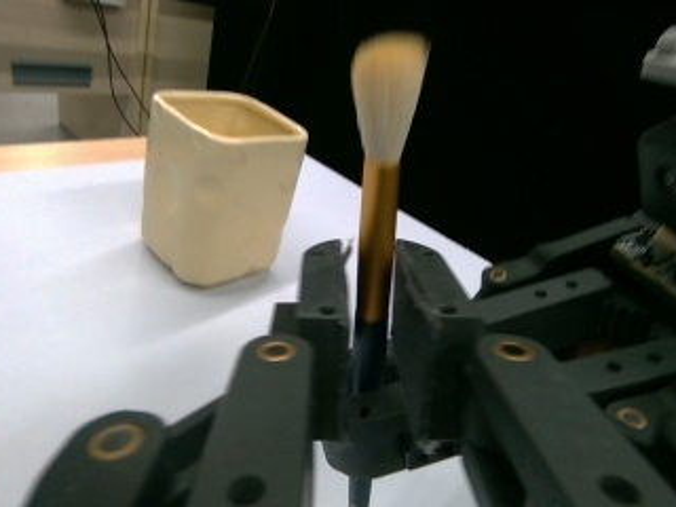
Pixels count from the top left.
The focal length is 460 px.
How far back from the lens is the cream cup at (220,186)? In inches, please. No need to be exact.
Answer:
approx. 10 inches
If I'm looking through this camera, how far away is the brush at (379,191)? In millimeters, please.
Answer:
approx. 100 millimeters
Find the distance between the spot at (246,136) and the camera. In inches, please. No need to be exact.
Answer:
approx. 13 inches
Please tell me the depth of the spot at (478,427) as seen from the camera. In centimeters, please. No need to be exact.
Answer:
approx. 7 centimeters
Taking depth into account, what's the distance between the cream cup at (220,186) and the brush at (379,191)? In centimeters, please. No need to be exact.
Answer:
approx. 18 centimeters
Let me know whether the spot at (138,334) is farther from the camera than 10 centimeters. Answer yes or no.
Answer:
yes
